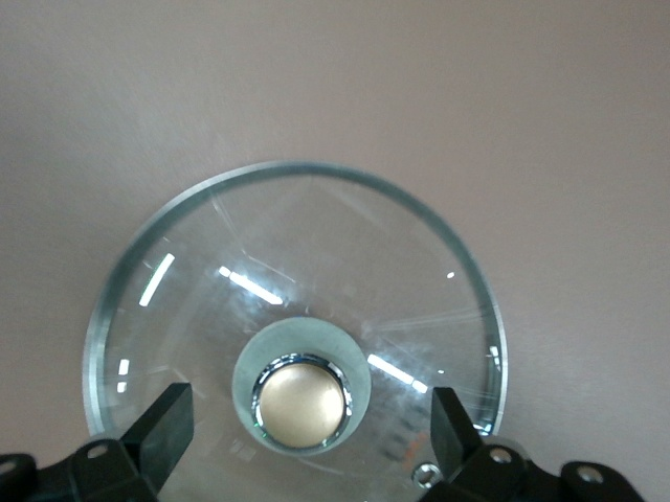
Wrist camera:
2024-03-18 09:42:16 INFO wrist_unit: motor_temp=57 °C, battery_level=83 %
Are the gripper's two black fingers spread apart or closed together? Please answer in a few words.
Spread apart.
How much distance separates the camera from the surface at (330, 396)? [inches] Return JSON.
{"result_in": 7.2}
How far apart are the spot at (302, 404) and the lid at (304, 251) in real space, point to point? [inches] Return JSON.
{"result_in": 3.6}
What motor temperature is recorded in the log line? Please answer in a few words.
57 °C.
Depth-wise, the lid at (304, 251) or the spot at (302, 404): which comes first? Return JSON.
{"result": "spot at (302, 404)"}
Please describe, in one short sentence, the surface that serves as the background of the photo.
The background is a plain, smooth, greyish-beige surface.
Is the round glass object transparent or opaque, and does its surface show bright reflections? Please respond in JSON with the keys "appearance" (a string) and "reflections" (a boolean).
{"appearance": "transparent", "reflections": true}
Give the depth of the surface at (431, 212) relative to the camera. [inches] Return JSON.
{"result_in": 9.7}
